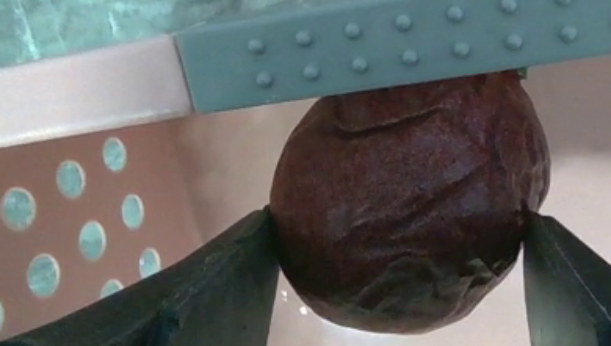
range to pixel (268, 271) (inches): 5
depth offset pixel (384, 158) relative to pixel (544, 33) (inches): 2
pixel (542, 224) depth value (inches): 5
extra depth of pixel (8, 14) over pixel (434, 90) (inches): 3
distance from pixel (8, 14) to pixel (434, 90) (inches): 5
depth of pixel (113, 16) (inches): 7
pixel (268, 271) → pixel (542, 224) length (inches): 2
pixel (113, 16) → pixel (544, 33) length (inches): 5
